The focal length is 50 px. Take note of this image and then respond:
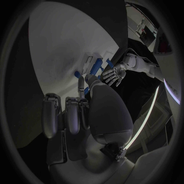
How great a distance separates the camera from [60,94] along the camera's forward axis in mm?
155

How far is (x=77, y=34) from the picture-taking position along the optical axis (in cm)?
7.0

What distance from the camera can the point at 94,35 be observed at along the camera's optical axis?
0.09 m

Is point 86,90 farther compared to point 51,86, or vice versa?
point 86,90

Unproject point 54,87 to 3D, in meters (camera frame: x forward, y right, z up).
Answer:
(0.114, -0.093, 0.009)

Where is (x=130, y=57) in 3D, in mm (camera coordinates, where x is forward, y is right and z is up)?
(281, 300, 205)

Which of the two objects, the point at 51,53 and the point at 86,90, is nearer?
the point at 51,53

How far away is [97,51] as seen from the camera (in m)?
0.15

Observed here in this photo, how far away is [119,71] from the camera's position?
0.34 meters

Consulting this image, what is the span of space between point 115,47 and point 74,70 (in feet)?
0.81

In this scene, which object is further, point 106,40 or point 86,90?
point 86,90

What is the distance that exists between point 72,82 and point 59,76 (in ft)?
0.20

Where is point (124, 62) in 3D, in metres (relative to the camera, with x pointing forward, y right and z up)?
(0.313, 0.256, 0.177)

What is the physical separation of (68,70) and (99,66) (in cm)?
9.7

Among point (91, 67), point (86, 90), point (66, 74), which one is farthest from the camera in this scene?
point (86, 90)

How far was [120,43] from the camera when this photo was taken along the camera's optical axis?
0.23 metres

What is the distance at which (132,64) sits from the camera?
293 millimetres

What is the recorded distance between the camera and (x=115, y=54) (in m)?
0.32

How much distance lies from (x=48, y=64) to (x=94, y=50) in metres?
0.12

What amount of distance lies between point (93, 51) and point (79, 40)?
0.07 meters

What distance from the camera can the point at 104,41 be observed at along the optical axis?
132 millimetres

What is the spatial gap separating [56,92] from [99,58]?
157 mm

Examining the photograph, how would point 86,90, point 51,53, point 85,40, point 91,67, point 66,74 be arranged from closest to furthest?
point 51,53
point 85,40
point 66,74
point 91,67
point 86,90
